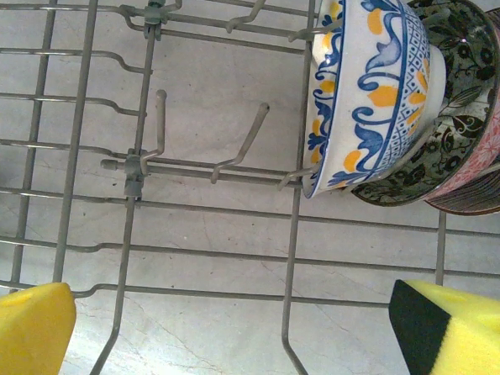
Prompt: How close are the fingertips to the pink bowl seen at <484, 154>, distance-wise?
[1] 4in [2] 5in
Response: 2

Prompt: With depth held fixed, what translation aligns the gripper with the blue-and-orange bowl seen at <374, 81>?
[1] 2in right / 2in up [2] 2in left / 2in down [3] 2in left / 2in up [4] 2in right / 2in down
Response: 1

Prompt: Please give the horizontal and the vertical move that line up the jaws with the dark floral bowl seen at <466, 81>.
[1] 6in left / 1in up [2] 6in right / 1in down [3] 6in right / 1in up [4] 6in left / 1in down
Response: 3

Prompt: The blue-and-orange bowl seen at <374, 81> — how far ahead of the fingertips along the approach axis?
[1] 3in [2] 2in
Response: 1

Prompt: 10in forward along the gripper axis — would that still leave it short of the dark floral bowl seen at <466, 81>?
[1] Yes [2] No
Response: 2

